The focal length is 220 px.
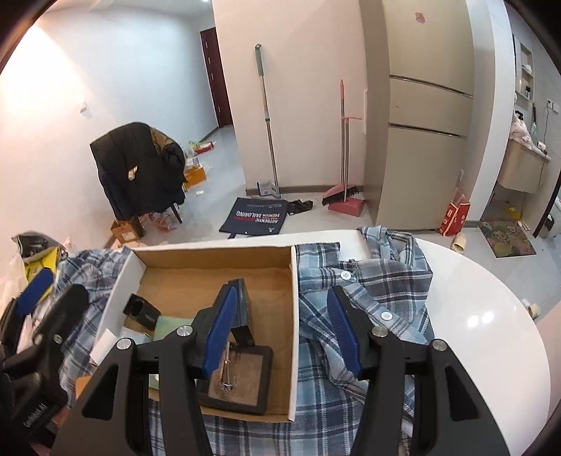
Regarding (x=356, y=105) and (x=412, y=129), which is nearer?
(x=412, y=129)

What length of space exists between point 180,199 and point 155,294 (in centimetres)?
138.2

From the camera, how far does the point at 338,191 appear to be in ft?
4.737

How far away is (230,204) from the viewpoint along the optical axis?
175.3 centimetres

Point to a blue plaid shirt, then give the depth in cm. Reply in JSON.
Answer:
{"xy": [368, 281], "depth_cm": 24.4}

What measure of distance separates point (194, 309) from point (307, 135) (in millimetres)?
1421

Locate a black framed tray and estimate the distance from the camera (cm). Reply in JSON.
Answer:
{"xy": [245, 382], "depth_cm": 17.2}

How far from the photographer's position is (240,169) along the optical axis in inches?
87.59

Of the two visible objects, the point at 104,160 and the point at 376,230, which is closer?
the point at 376,230

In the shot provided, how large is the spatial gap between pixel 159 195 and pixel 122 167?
33.7 cm

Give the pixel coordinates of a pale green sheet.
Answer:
(171,324)

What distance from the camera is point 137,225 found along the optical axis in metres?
1.515

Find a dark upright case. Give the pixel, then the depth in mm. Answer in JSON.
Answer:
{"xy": [245, 302], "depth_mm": 201}

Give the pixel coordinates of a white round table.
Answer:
(491,316)

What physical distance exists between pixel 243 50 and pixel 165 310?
4.970 feet

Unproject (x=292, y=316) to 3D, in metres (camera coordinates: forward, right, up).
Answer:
(0.224, 0.014, -0.090)

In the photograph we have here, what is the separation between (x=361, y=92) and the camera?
111.7 cm

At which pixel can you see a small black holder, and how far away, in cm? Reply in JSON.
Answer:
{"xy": [141, 310], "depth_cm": 20.1}

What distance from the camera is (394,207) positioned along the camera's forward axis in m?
1.175

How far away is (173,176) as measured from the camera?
1271mm

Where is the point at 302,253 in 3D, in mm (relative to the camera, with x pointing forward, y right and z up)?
(290, 31, -25)

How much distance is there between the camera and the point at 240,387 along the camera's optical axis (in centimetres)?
16.8

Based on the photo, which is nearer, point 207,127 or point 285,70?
point 285,70
